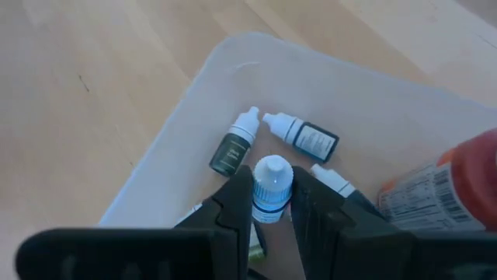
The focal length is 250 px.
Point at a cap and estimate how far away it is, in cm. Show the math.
Position in the image: (273, 176)
Endpoints: (269, 202), (276, 155)
Size in the image = √((276 − 269)² + (202 − 155)²) = 48 px
Physical size ≈ 1.8 cm
Distance = focal length × physical size ÷ size in the image = 250 × 1.8 ÷ 48 = 9.4 cm
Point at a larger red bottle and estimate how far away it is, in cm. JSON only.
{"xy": [458, 187], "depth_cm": 8.8}
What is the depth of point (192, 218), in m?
0.062
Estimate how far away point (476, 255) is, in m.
0.034
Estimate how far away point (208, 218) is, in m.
0.062
